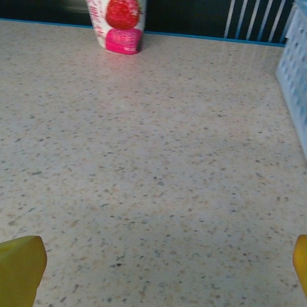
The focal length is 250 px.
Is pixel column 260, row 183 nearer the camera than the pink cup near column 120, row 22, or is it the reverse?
pixel column 260, row 183
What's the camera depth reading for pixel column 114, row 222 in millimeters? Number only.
179
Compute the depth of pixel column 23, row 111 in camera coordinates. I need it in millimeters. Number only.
259
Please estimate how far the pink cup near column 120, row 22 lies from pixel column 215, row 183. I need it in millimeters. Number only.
230
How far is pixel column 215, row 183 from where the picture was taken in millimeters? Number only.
202
